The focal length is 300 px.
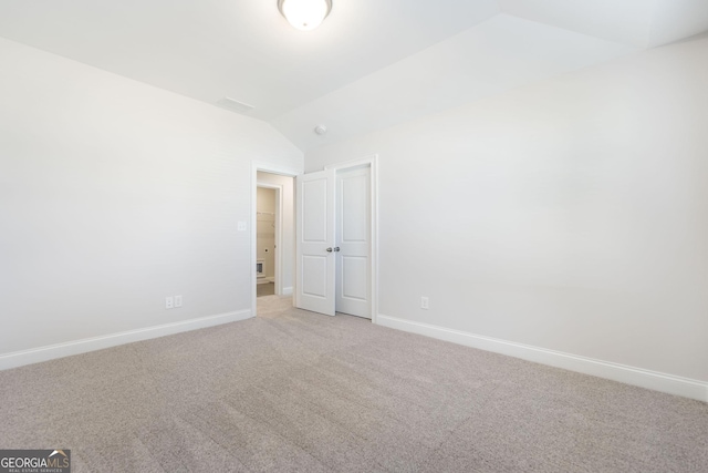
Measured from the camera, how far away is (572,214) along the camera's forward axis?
7.87 feet

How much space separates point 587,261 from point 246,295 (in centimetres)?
366

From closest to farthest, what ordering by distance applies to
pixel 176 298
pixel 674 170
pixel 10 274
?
pixel 674 170 < pixel 10 274 < pixel 176 298

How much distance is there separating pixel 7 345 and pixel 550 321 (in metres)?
4.44

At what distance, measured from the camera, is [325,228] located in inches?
163

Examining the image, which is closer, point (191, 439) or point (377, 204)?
point (191, 439)

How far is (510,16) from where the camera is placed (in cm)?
210

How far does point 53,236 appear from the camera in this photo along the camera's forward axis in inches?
102

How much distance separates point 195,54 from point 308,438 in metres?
3.07

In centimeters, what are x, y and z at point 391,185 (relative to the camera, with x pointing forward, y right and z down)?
(357, 44, -61)

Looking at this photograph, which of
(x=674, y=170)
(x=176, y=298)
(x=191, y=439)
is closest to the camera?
(x=191, y=439)

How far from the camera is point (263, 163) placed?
13.4 ft

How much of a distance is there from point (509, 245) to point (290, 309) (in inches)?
120

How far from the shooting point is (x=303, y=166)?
15.1 feet

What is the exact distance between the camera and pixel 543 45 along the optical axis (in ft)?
7.43

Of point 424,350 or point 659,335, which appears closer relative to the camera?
point 659,335

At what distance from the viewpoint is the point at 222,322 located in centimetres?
368

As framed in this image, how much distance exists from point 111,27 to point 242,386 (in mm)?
2870

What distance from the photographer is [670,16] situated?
71.2 inches

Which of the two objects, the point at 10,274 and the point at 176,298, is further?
the point at 176,298

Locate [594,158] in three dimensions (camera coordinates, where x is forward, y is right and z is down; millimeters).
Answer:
(2307, 1868, -601)

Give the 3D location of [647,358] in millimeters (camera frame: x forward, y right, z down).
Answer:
(2119, 2095, 868)

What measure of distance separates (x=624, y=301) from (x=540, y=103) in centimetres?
171
